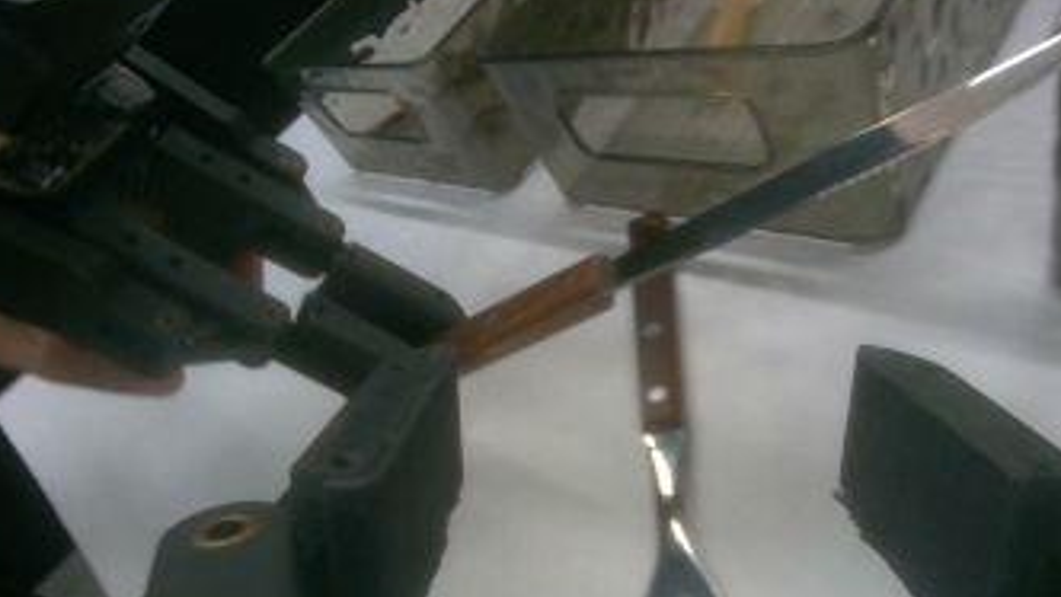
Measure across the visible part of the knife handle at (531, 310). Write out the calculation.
Real span ≈ 1.3 cm
Endpoints: (521, 291), (544, 336)
Span in pixels = sqrt((544 - 521)^2 + (336 - 291)^2) = 51 px
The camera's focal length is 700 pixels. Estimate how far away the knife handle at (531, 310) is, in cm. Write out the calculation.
Distance = focal length * real span / span in pixels = 700 * 1.3 / 51 = 17.8 cm
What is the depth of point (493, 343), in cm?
17.8
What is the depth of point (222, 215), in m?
0.18
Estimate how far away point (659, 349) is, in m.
0.23
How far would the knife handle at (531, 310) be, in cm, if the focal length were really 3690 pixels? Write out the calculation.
Distance = focal length * real span / span in pixels = 3690 * 1.3 / 51 = 94.1 cm
